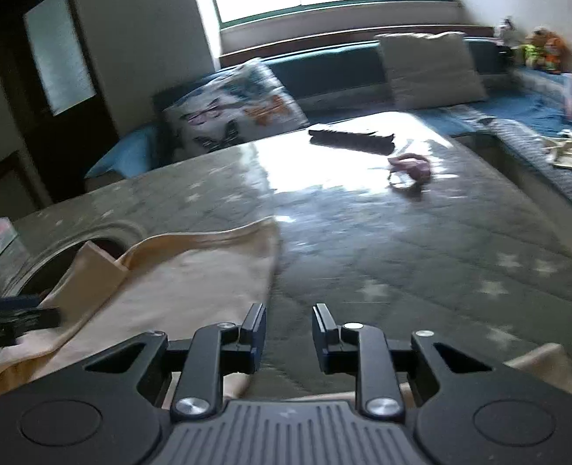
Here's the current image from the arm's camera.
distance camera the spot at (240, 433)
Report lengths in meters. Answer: 0.048 m
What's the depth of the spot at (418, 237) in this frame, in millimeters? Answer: 291 mm
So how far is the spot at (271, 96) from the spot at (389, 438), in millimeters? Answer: 1648 mm
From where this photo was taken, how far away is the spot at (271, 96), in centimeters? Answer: 153.0 cm
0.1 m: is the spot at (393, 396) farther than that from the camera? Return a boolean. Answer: False
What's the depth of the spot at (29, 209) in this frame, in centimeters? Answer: 209.2 cm
